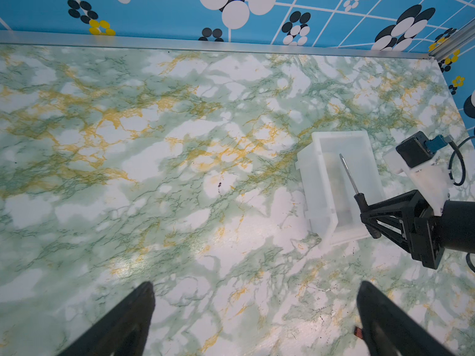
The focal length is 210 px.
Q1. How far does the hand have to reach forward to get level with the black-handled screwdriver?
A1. approx. 22.7cm

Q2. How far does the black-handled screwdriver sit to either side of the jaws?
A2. right 17.7cm

